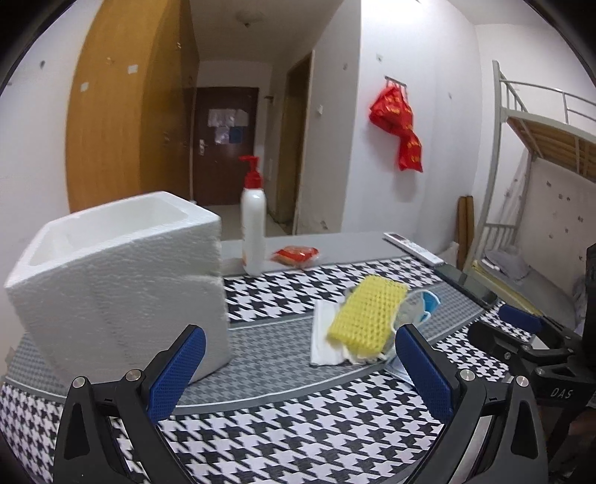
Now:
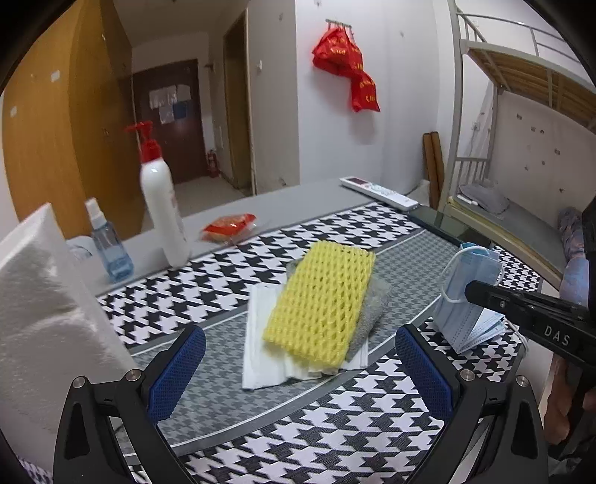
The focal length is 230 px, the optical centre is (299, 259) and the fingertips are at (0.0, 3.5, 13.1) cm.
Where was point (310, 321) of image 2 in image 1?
[362, 323]
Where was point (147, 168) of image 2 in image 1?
[251, 193]
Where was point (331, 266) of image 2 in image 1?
[378, 291]
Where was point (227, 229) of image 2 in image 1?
[297, 256]
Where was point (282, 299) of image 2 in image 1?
[343, 309]
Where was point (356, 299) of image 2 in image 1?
[393, 313]
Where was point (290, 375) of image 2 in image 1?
[346, 356]
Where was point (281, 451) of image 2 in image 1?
[333, 407]
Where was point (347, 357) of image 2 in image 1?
[383, 351]
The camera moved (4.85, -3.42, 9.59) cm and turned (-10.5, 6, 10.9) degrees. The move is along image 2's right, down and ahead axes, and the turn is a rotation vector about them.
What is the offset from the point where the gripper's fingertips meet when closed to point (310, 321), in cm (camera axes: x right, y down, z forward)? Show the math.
Same point in image 1: (362, 323)
Lens distortion: small
Without the rotation = (362, 323) rotated by (10.5, -6, -10.9) degrees = (342, 269)
Shift in y = 269 - 321 = -52 px
Pixels from centre = 269 - 259 = 10 px
Depth = (focal length × move down - pixels from centre × move ahead) / shift = (230 × (-3.42) - 10 × 9.59) / (-52) = (-786.6 - 95.9) / (-52) = -882.5 / (-52) = 17.0 cm
Right of the camera = (x - centre x) × depth / focal length = (310 - 299) × 17.0 / 230 = 0.8 cm
Down from the camera = (y - centre y) × depth / focal length = (321 - 259) × 17.0 / 230 = 4.6 cm
Offset = (right, down, depth) - fingertips = (0.8, 4.6, 17.0) - (0.0, 3.5, 13.1) = (0.8, 1.1, 3.9) cm
Between the fingers? no
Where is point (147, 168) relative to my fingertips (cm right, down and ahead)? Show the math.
Same point in image 1: (251, 193)
Lens distortion: too large to triangulate
Depth by eye ≈ 21.5 cm
Right of the camera ≈ -18.2 cm
Down from the camera ≈ -11.0 cm
Offset = (right, down, depth) - fingertips = (-18.2, -11.0, 21.5) - (0.0, 3.5, 13.1) = (-18.2, -14.5, 8.4) cm
Between the fingers? no
